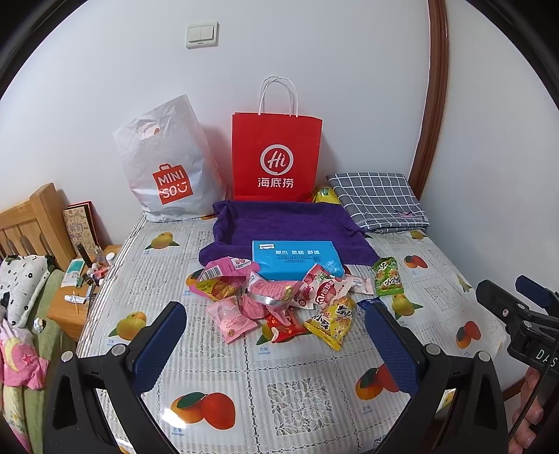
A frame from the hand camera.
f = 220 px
- distant one of the fruit-print tablecloth at [290, 401], the blue tissue pack at [296, 258]: blue tissue pack
- camera range gap the purple cloth tray at [285, 224] over the red wrapper at [283, 328] (centimetres): 27
- viewer distance to the spot at pixel [215, 206] (centimetres): 54
- the white plastic bag at [167, 167] z distance from camera (centimetres): 45
- the yellow packet at [330, 322] z distance from camera (centimetres): 29
- camera-to-red paper bag at [277, 157] distance (centimetres): 52
